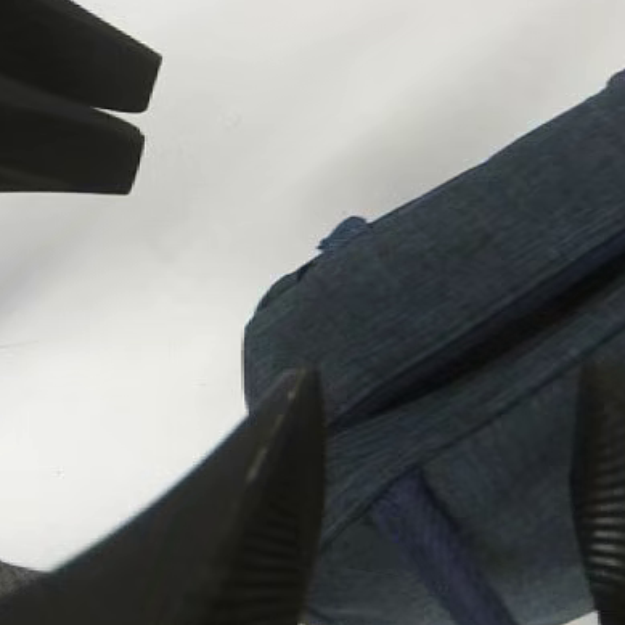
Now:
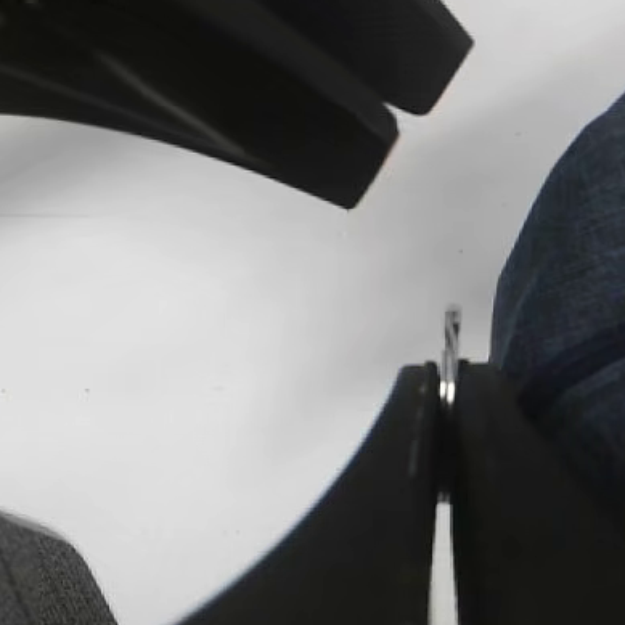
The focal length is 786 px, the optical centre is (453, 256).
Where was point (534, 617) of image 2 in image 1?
on the gripper
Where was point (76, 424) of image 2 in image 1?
[37, 506]
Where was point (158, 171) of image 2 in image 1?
[71, 292]
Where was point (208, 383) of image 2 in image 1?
[122, 460]
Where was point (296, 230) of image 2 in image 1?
[175, 326]
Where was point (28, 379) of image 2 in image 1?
[1, 478]
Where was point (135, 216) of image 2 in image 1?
[59, 334]
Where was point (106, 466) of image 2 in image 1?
[61, 533]
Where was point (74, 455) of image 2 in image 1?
[39, 529]
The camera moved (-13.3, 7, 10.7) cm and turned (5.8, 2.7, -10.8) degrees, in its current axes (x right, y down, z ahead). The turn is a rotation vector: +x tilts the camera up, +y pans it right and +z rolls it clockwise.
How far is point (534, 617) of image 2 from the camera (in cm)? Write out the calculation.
Match in image 1: it moves with the camera, so can't triangulate
Estimated depth ≈ 6.2 cm
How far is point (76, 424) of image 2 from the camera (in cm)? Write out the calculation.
Match in image 1: (37, 506)
Lens distortion: small
Corrected for the turn = (37, 506) rotated by (-5.8, -2.7, 10.8) degrees = (-77, 512)
Parallax in x = -77 − 76 = -153 px
Pixels from centre = -77 − 453 = -530 px
Depth = (focal length × move right − pixels from centre × move ahead) / parallax = (786 × (-13.3) − (-530) × 10.7) / (-153) = (-10453.8 − (-5671)) / (-153) = -4782.8 / (-153) = 31.3 cm
